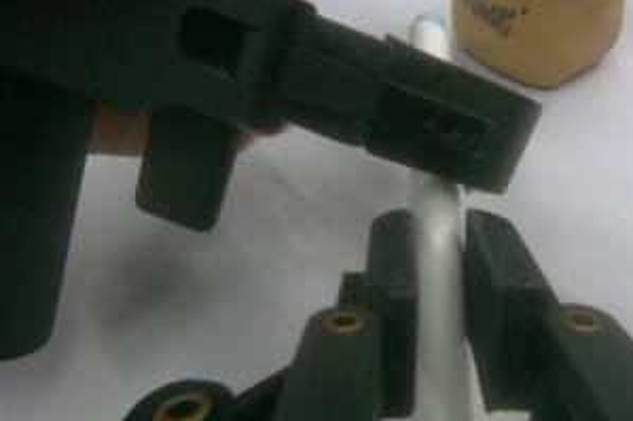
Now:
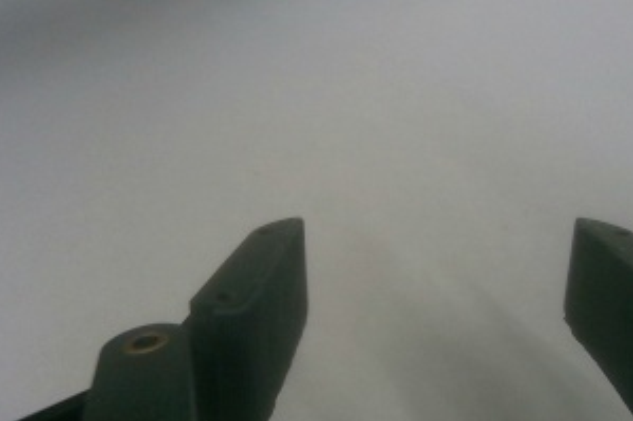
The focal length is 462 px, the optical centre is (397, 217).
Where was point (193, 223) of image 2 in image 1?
out of view
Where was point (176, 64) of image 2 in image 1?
hidden
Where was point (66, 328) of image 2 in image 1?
out of view
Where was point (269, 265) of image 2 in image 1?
on the gripper
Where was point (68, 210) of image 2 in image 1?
out of view
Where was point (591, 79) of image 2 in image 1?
out of view
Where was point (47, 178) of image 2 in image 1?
out of view
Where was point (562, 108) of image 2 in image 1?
out of view
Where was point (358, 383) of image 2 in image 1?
out of view
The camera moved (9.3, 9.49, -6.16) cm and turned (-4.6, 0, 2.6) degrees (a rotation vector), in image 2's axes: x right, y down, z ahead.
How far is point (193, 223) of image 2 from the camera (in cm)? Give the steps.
Match in image 1: out of view, so can't triangulate
Estimated depth ≈ 16.2 cm
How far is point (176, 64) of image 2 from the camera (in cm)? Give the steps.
Match in image 1: hidden, so can't triangulate
Estimated depth ≈ 21.9 cm
